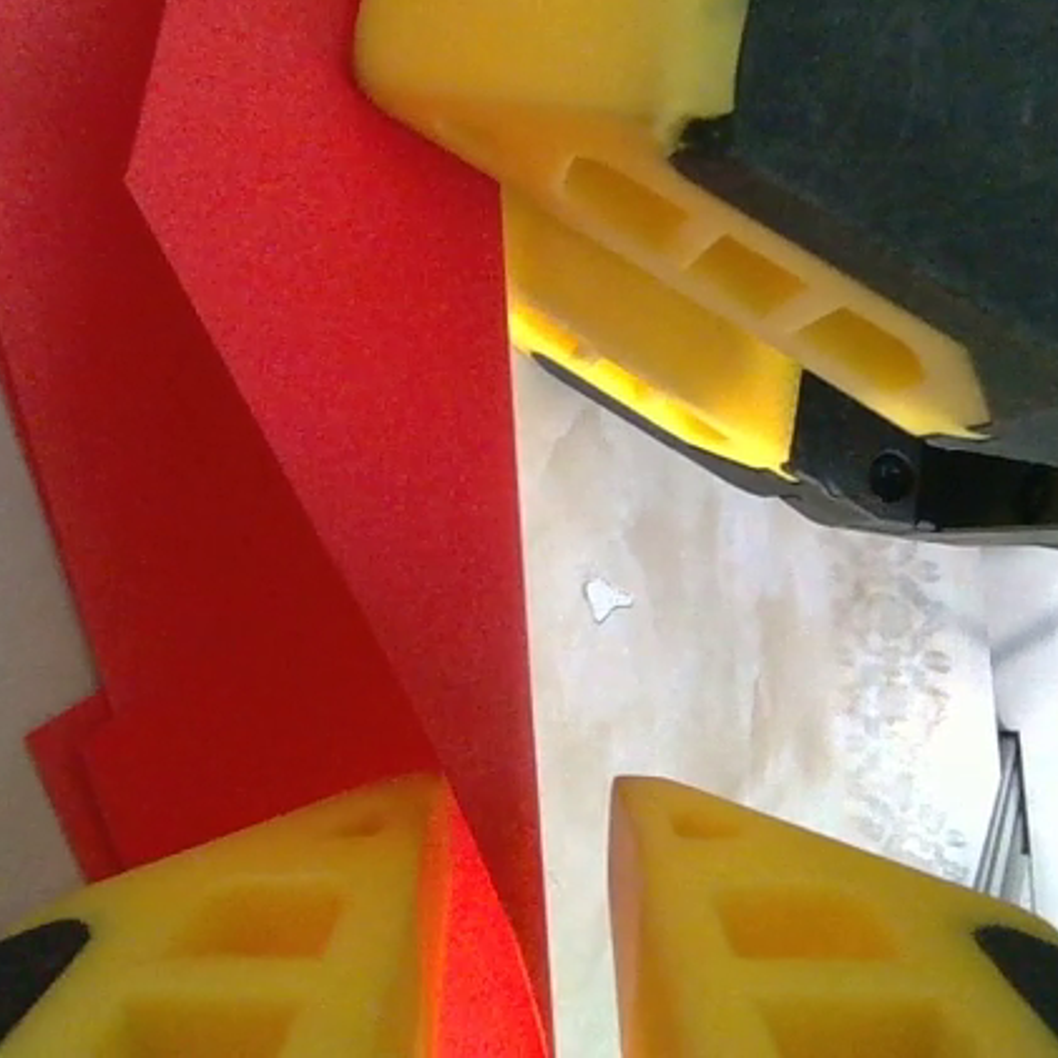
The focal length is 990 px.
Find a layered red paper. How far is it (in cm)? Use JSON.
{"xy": [250, 365], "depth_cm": 7.7}
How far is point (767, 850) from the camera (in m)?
0.075
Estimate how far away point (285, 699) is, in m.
0.094
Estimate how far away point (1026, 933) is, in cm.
6.4
